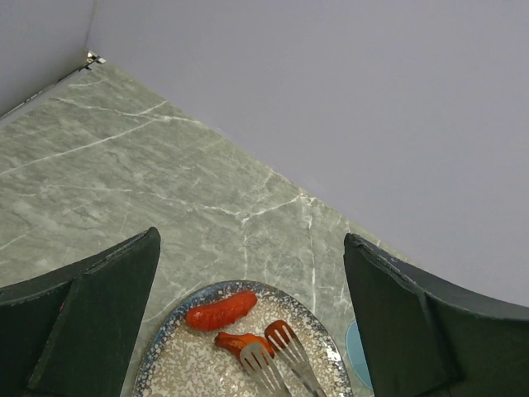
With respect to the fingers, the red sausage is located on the left.
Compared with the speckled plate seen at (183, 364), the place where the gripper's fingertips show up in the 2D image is higher.
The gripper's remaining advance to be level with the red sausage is 4.5cm.
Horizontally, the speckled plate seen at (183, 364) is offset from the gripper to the left.
